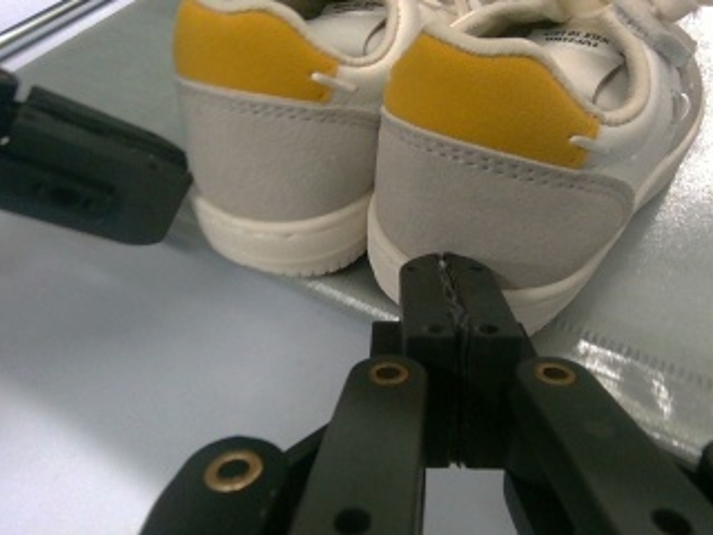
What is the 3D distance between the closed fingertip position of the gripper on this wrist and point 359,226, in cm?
3.7

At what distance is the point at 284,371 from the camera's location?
142 mm

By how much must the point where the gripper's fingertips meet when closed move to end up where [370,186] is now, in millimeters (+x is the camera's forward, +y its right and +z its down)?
(22, -15, -29)

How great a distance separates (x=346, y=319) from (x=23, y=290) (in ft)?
0.366

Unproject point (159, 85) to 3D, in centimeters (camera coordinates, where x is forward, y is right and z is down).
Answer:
(23.8, -9.3, -8.6)

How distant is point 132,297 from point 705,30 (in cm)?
27.2

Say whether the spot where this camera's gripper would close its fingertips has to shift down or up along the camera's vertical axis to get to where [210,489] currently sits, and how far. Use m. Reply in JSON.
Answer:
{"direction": "down", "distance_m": 0.017}

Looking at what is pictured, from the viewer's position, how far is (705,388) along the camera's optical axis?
120 mm

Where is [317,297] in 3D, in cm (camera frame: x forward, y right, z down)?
(15.5, -1.2, 1.0)

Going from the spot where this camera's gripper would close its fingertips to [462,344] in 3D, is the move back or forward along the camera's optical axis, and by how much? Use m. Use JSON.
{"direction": "back", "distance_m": 0.036}

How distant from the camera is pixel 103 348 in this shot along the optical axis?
15.5 cm

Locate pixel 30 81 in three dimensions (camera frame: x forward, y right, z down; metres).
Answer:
(0.253, -0.160, -0.092)

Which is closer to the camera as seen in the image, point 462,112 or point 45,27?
point 462,112

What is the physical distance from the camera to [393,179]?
0.312ft

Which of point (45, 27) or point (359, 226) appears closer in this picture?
point (359, 226)

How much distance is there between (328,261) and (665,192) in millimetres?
120

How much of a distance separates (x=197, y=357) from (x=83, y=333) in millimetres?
40

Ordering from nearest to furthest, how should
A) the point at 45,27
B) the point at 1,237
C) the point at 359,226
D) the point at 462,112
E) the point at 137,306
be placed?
the point at 462,112 → the point at 359,226 → the point at 137,306 → the point at 1,237 → the point at 45,27

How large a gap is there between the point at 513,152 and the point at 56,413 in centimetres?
14.1

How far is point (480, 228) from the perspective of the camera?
8.9cm

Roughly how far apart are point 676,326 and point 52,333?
0.622ft

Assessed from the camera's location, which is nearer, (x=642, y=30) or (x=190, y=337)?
(x=642, y=30)

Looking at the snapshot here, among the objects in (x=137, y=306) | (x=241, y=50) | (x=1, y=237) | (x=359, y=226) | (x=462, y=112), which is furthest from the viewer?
(x=1, y=237)

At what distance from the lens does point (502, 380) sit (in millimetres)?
73

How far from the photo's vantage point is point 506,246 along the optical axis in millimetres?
89

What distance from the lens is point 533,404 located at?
0.061 metres

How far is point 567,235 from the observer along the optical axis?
8.6 cm
